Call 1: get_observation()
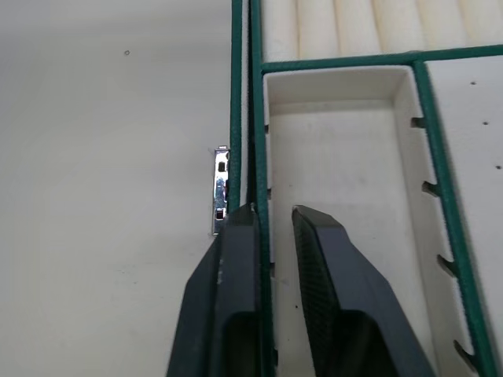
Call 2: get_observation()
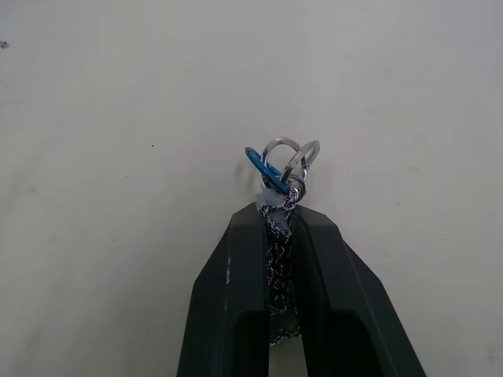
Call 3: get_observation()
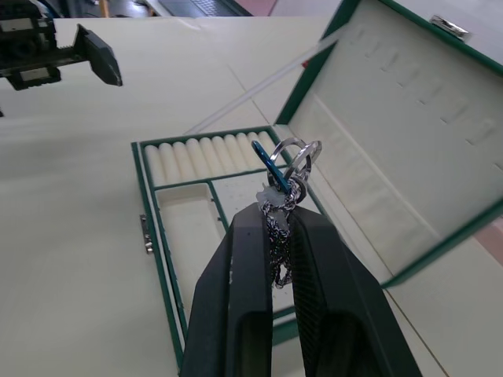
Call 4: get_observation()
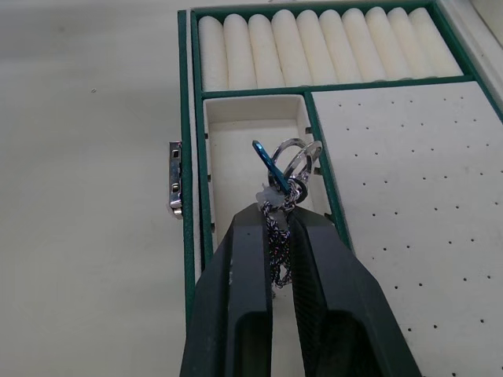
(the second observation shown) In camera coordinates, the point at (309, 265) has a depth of 6.8 cm.
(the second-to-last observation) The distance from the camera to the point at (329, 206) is 30.7 cm.
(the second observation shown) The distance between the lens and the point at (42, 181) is 10.8 cm.
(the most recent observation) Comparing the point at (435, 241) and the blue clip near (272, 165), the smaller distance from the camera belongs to the blue clip near (272, 165).
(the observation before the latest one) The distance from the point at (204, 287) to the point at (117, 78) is 21.9 cm.
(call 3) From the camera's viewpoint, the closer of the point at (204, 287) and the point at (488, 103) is the point at (204, 287).
